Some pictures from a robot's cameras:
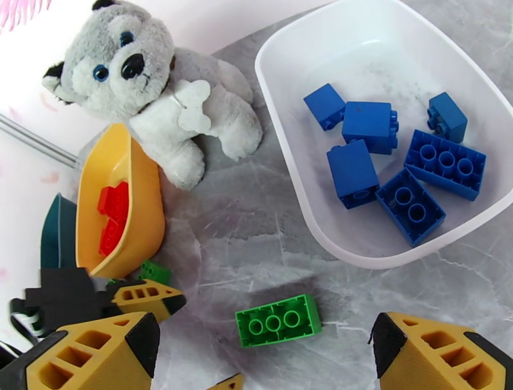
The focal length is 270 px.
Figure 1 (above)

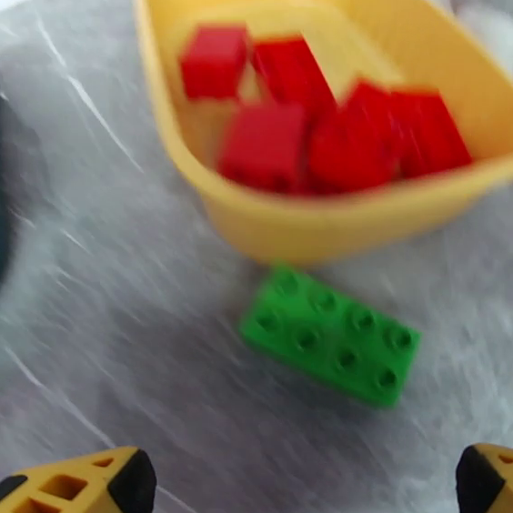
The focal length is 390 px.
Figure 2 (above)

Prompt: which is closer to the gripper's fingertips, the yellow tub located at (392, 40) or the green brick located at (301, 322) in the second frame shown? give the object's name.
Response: The green brick.

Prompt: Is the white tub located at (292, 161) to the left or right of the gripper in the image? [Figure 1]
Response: Right.

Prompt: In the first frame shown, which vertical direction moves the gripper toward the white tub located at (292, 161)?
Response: Up.

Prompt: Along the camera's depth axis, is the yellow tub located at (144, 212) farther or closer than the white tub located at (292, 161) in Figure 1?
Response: Farther.

